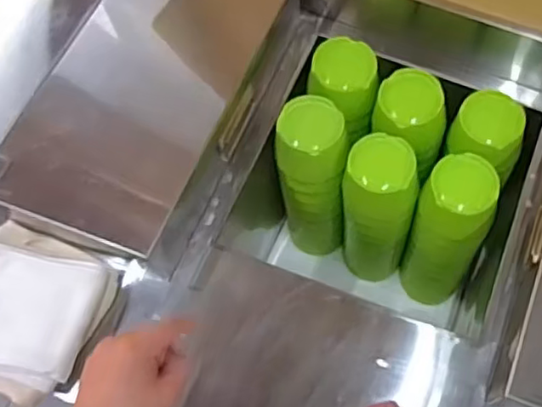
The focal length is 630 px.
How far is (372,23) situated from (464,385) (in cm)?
56.3

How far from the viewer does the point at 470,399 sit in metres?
0.72

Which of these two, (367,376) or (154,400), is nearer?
(154,400)

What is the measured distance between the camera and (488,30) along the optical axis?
976 millimetres

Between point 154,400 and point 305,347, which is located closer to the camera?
point 154,400

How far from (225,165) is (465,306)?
50.8cm

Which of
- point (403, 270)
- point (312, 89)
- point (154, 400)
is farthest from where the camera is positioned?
point (403, 270)

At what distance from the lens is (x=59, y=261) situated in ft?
2.56

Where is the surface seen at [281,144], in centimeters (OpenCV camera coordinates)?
(1.6, -8.2, 87.6)

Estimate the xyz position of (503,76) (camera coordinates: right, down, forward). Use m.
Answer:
(0.385, -0.213, 0.996)

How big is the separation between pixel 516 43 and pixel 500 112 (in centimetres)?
21.0

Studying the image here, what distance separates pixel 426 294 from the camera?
1054 millimetres

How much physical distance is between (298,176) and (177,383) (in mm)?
367

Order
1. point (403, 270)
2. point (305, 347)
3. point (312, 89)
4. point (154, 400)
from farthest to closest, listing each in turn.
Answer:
point (403, 270) → point (312, 89) → point (305, 347) → point (154, 400)

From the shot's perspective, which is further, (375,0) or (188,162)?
(375,0)

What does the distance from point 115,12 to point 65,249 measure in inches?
12.27

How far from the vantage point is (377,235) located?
96.0 cm

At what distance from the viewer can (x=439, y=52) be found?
1.00m

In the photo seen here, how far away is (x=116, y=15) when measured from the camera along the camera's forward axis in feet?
2.83

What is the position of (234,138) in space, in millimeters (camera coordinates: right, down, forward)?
(-46, -86, 844)

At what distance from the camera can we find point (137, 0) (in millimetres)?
871

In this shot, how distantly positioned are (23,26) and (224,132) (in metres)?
1.50

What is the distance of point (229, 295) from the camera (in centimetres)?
77.0
